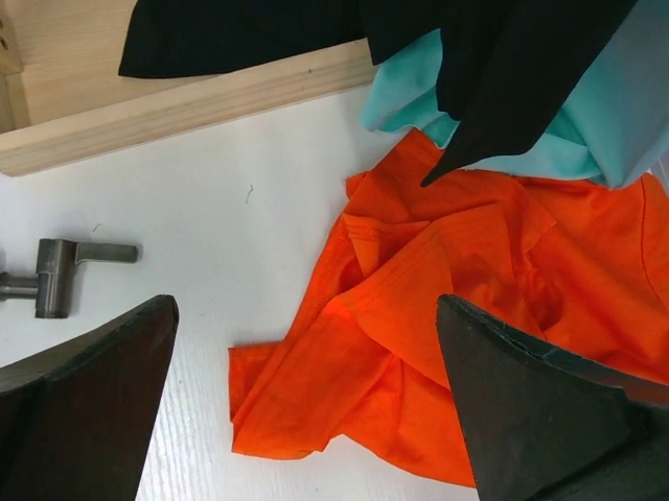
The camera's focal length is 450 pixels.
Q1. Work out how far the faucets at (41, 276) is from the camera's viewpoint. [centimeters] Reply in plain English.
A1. The faucets at (41, 276) is at a depth of 34.7 cm.

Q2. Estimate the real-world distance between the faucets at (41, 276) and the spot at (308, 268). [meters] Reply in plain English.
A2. The distance separating the faucets at (41, 276) and the spot at (308, 268) is roughly 0.217 m.

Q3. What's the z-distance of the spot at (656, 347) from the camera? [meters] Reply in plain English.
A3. The depth of the spot at (656, 347) is 0.375 m.

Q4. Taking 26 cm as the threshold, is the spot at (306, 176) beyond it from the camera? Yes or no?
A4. yes

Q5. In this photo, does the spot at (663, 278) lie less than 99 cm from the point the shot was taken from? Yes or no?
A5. yes

